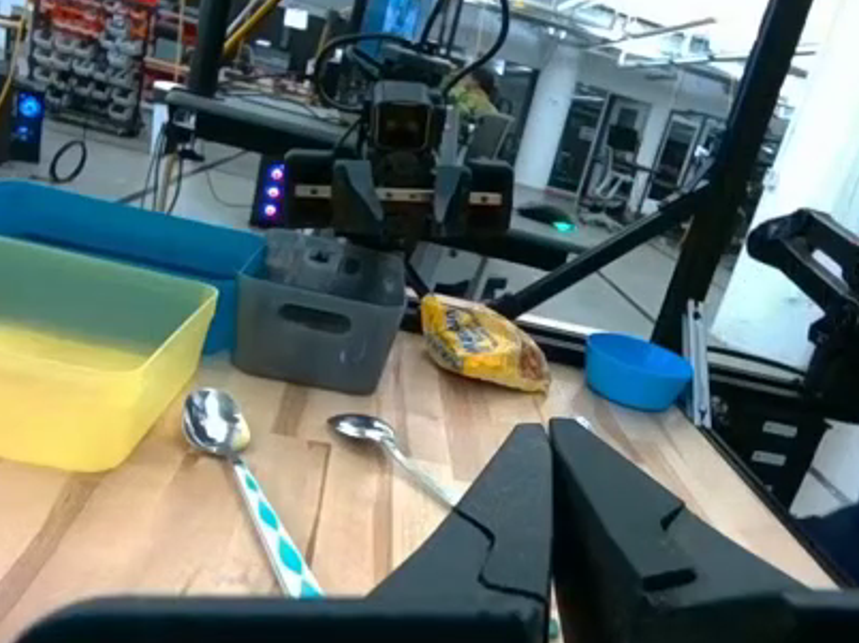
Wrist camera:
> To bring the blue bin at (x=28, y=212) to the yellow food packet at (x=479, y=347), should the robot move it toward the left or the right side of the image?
right
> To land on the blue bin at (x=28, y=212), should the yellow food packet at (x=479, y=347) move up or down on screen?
up
